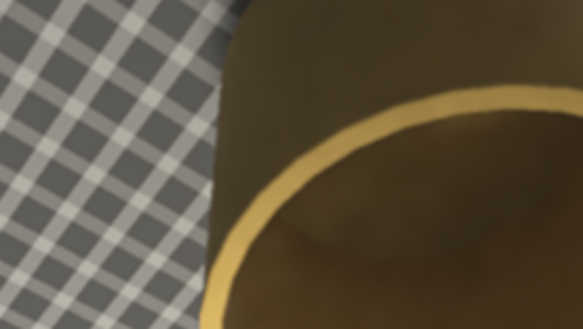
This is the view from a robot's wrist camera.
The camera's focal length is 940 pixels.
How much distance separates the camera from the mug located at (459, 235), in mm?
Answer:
214 mm
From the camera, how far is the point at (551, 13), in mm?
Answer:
140 mm
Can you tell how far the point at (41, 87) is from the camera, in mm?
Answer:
198 mm
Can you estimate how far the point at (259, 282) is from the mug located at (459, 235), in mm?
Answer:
58 mm
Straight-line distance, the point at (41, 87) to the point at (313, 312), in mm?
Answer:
73 mm
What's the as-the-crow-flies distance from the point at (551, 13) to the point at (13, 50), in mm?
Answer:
108 mm
